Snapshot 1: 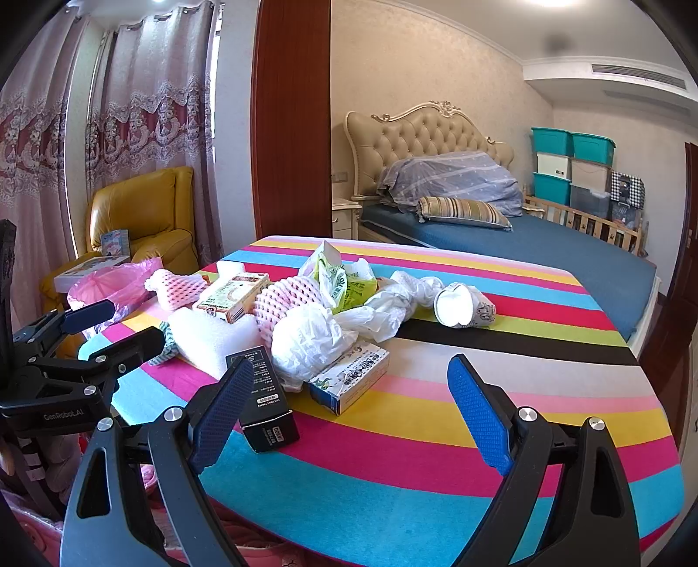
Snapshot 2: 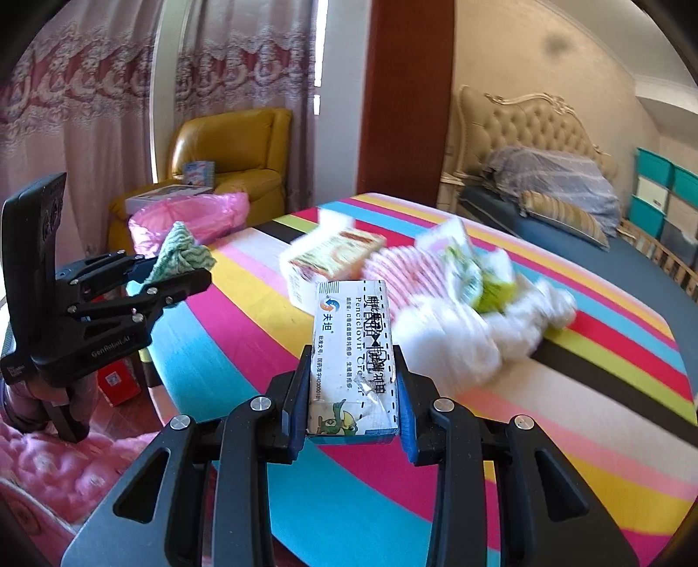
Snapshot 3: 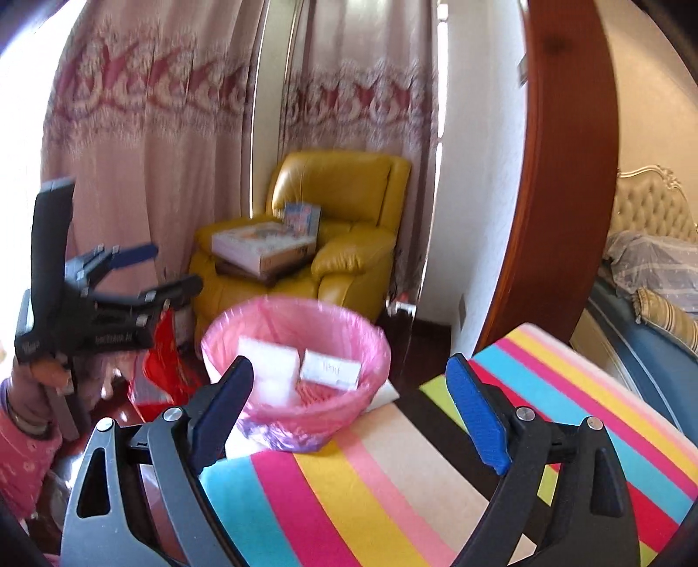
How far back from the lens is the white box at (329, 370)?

It's about 296mm away.

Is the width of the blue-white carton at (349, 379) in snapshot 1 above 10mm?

Yes.

